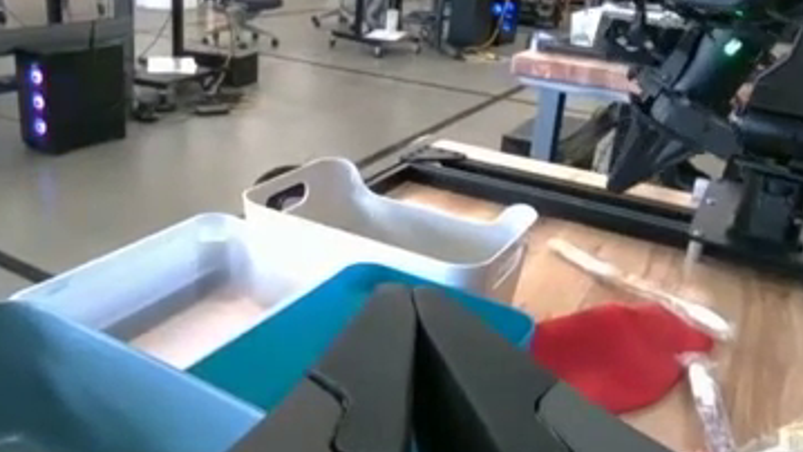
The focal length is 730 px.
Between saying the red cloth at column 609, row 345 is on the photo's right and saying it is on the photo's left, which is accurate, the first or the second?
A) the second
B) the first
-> B
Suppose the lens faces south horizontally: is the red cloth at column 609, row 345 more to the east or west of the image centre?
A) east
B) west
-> B
